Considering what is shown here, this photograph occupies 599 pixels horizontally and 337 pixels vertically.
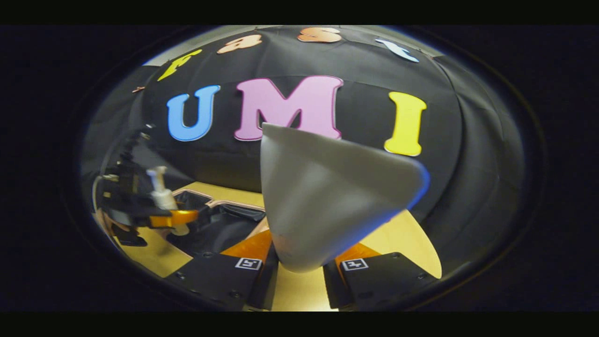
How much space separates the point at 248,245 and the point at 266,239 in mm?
20

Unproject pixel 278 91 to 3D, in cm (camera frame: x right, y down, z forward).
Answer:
(-6.6, -30.4, 34.6)

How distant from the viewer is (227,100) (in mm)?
364

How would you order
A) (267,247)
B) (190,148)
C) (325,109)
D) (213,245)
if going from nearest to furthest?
(267,247) → (213,245) → (325,109) → (190,148)

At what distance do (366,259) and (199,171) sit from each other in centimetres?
74.2

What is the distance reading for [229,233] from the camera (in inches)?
13.84

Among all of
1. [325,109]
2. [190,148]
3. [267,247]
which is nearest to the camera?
[267,247]

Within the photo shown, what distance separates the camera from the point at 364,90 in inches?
12.27

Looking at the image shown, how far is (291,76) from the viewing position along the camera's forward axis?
0.314 meters

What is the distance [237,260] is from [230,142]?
19.34 inches

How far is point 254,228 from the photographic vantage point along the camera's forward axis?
0.384 metres

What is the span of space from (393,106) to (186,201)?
0.871 metres

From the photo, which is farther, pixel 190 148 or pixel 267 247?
pixel 190 148

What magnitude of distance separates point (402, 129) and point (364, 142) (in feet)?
0.563

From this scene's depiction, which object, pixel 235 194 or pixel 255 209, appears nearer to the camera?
pixel 255 209

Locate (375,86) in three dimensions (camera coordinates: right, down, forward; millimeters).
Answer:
(243, -343, 295)

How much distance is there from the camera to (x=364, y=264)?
0.063 meters

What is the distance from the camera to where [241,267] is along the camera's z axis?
0.200ft

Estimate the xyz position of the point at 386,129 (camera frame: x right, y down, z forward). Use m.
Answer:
(0.286, -0.187, 0.372)

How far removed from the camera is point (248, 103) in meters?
0.368

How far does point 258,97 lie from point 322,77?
0.212 metres

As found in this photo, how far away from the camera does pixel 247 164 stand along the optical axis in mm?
506

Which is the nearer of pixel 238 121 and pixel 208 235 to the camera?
pixel 208 235
